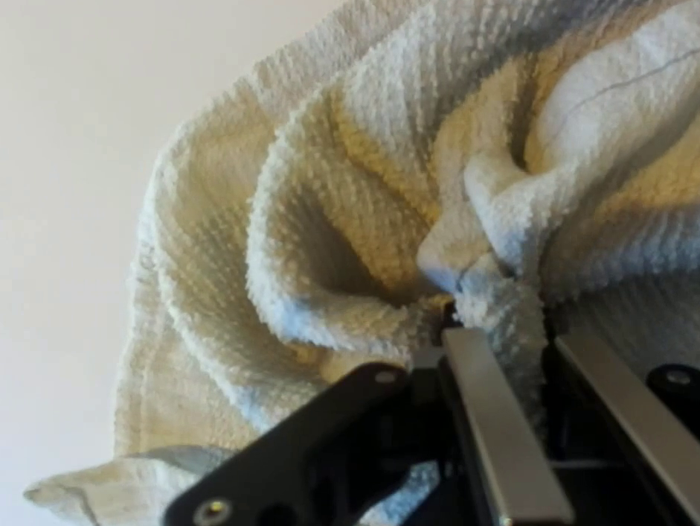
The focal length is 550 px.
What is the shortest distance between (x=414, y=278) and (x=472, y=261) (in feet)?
0.07

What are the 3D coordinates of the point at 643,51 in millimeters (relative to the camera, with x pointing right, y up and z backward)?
(65, 47, -117)

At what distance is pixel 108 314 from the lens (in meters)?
0.23

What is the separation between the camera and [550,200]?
116mm

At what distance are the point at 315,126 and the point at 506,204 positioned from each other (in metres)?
0.05

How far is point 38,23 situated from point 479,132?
0.19 m

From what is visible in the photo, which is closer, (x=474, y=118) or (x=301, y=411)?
(x=301, y=411)

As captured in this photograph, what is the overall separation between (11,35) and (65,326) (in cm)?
11.9

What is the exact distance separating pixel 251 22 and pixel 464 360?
0.482 feet

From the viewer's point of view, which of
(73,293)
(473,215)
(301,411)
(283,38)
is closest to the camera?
(301,411)

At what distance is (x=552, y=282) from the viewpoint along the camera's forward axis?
128 mm

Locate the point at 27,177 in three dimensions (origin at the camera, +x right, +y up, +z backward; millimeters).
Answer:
(-132, 35, -238)

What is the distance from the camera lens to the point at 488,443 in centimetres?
8.2

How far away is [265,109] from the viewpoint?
16.7 cm

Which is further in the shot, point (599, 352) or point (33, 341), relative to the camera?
point (33, 341)

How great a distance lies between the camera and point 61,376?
244 millimetres

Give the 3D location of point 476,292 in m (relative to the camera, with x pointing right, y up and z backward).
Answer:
(0.029, -0.007, -0.124)

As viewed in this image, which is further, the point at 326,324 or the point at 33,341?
the point at 33,341

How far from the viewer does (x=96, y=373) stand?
0.777ft

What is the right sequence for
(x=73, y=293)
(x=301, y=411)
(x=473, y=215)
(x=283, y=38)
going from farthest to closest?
(x=73, y=293) > (x=283, y=38) > (x=473, y=215) > (x=301, y=411)

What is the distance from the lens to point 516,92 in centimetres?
13.6

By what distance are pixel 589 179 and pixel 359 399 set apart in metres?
0.07

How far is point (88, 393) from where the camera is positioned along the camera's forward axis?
0.785ft
